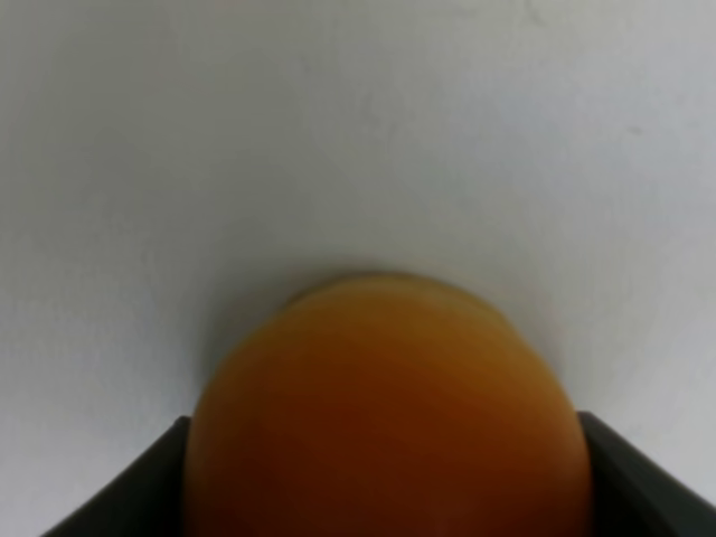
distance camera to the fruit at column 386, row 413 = 8.6 cm.
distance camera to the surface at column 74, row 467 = 13.4 cm.
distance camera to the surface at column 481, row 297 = 11.7 cm.
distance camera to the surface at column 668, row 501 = 8.0 cm.
